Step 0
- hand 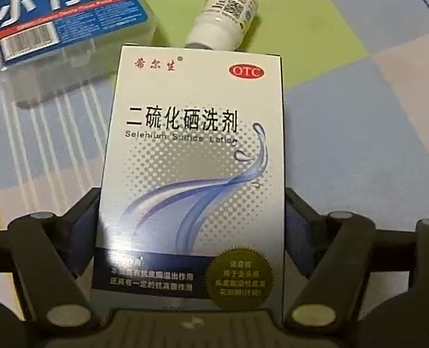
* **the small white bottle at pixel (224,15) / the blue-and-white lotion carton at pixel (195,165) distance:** 0.100 m
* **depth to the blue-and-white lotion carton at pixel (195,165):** 0.136 m
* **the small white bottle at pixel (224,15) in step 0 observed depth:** 0.199 m
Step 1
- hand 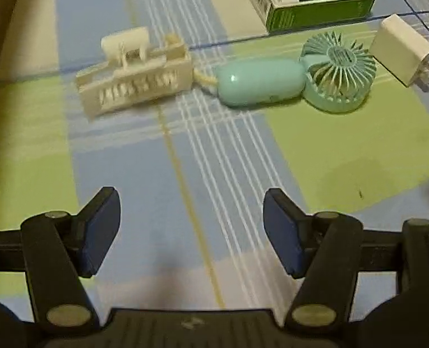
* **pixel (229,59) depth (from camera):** 0.335 m
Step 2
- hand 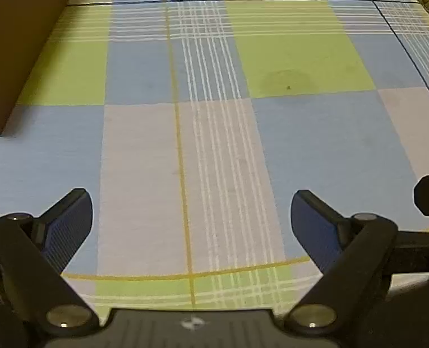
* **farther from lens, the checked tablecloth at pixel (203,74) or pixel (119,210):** the checked tablecloth at pixel (203,74)
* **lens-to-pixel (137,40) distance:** 0.449 m
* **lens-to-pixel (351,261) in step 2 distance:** 0.082 m
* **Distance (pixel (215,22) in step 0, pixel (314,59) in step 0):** 0.065 m
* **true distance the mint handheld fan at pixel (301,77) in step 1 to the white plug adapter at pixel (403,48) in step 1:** 0.104 m
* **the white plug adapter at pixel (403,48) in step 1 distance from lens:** 0.320 m
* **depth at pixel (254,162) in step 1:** 0.292 m
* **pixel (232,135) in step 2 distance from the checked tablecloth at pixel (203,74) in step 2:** 0.084 m
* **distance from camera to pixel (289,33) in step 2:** 0.476 m
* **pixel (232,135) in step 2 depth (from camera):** 0.387 m
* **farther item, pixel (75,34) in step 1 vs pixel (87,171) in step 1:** pixel (75,34) in step 1
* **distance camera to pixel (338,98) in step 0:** 0.221 m
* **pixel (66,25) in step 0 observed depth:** 0.178 m
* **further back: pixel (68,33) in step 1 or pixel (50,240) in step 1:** pixel (68,33) in step 1
